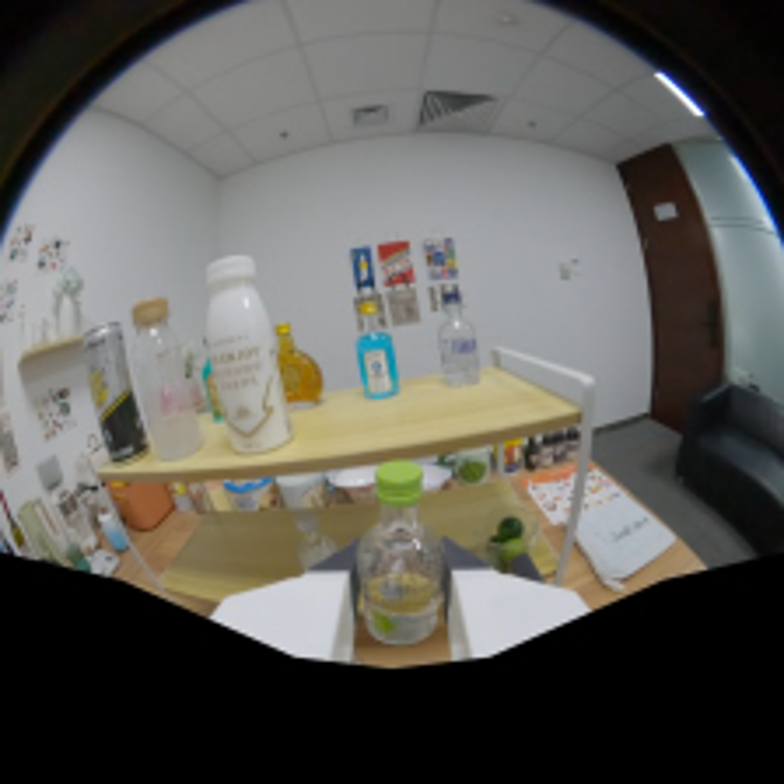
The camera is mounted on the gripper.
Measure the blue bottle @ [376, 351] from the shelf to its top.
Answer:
9.1 centimetres
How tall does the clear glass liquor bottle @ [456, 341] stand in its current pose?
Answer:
9.0 centimetres
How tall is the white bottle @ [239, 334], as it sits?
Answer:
13.8 centimetres
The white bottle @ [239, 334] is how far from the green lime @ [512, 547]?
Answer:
27.9 centimetres
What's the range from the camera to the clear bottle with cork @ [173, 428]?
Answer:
20.9 centimetres
